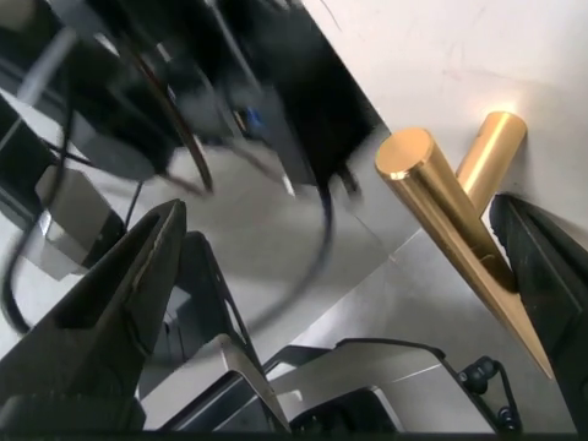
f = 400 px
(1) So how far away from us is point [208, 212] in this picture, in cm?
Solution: ~70.6 cm.
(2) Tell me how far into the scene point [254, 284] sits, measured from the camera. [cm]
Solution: ~84.7 cm.
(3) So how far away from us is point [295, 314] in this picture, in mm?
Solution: ~935 mm.
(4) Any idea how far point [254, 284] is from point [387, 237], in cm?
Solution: ~30.0 cm.
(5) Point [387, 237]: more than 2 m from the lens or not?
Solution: Nope.
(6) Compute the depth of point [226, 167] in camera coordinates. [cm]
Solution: ~66.8 cm.
